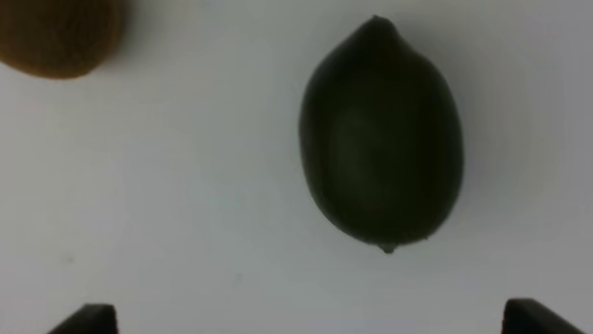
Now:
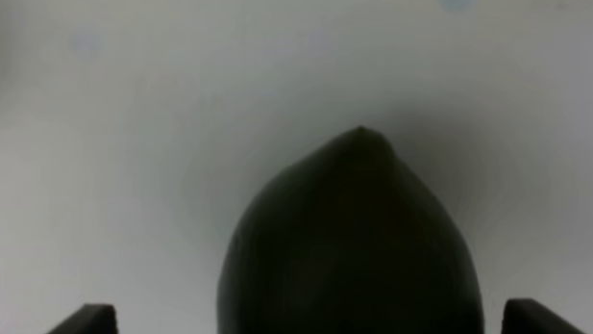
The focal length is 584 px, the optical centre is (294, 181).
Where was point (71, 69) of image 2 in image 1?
[187, 27]
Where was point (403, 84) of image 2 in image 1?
[405, 16]
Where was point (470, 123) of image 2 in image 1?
[455, 39]
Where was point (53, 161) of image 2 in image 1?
[175, 91]
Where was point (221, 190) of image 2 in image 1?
[286, 102]
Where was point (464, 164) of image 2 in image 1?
[454, 68]
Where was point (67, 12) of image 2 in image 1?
out of view
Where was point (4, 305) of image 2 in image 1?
[144, 197]
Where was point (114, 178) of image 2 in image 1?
[215, 100]
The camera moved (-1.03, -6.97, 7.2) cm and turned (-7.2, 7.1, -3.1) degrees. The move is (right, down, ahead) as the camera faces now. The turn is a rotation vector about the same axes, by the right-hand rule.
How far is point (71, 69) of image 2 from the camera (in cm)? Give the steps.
In image 1: (187, 27)
Lens distortion: small
Corrected for the turn = (187, 27) rotated by (7.2, -7.1, 3.1) degrees = (115, -69)
Disparity in y = -69 − 69 = -138 px
Pixels from centre = -69 − 181 = -250 px
Depth = (focal length × move down − pixels from centre × move ahead) ÷ disparity = (584 × (-6.97) − (-250) × 7.2) ÷ (-138) = (-4070.48 − (-1800)) ÷ (-138) = -2270.48 ÷ (-138) = 16.5 cm
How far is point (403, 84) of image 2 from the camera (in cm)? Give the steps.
In image 1: (405, 16)
Lens distortion: small
Corrected for the turn = (405, 16) rotated by (7.2, -7.1, 3.1) degrees = (345, -58)
Disparity in y = -58 − 84 = -142 px
Pixels from centre = -58 − 181 = -239 px
Depth = (focal length × move down − pixels from centre × move ahead) ÷ disparity = (584 × (-6.97) − (-239) × 7.2) ÷ (-142) = (-4070.48 − (-1720.8)) ÷ (-142) = -2349.68 ÷ (-142) = 16.5 cm
